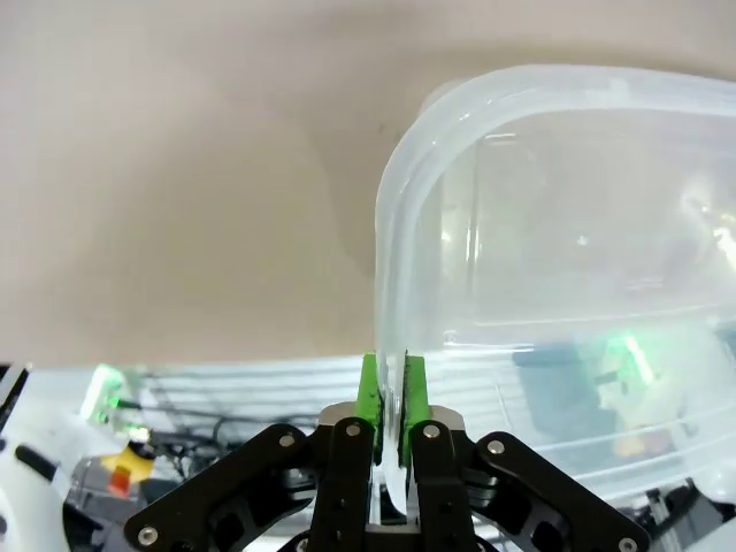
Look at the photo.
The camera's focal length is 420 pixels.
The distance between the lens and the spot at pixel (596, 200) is 7.8 inches.
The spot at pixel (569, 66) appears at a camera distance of 6.5 inches.
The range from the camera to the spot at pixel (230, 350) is 10.9 inches.
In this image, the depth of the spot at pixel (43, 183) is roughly 7.6 inches.
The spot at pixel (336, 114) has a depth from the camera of 7.2 inches.
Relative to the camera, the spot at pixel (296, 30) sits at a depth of 6.2 inches.
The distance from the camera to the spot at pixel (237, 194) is 8.1 inches.
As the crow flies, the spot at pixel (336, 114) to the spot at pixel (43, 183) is 7.2 inches.
